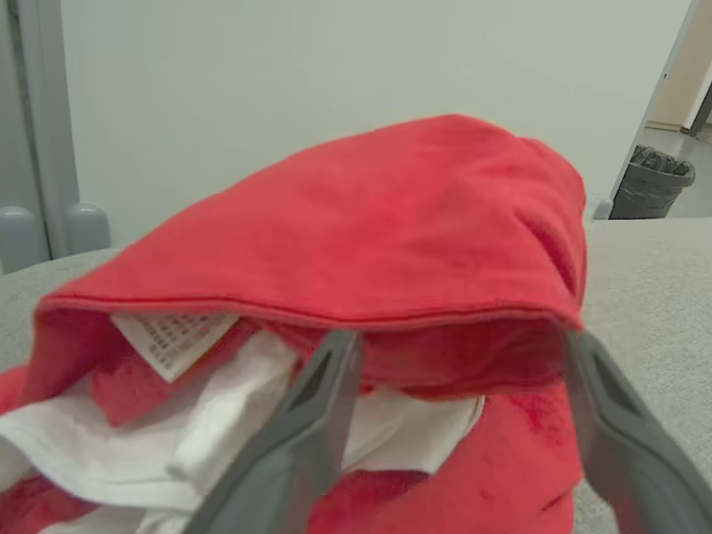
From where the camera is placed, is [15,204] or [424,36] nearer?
[15,204]

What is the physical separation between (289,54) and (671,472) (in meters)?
0.651

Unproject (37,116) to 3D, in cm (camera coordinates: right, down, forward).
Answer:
(-31.7, -15.0, 57.5)

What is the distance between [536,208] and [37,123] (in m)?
0.597

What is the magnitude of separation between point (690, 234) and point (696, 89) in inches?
142.46

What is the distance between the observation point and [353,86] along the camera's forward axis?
0.690 meters

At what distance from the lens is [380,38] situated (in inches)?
26.51

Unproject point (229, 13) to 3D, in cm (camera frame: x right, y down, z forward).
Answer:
(-13.3, -27.2, 59.5)

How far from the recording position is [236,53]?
2.028ft

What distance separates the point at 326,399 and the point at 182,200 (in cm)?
62.7

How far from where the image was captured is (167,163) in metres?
0.646

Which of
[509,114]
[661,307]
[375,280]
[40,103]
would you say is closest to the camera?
[375,280]

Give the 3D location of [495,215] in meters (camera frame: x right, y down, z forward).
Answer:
(0.033, -0.012, 0.119)

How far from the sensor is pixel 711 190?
232.3cm

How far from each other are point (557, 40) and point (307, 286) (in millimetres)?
820

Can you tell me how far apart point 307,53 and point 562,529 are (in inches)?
24.01

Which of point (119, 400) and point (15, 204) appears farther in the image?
point (15, 204)

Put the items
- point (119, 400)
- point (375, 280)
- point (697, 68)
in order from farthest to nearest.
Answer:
point (697, 68)
point (119, 400)
point (375, 280)

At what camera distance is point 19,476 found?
0.464 ft

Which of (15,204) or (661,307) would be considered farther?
(15,204)

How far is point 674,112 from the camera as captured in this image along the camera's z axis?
3.313m

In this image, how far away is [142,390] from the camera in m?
0.147

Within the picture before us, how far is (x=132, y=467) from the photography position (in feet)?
0.448
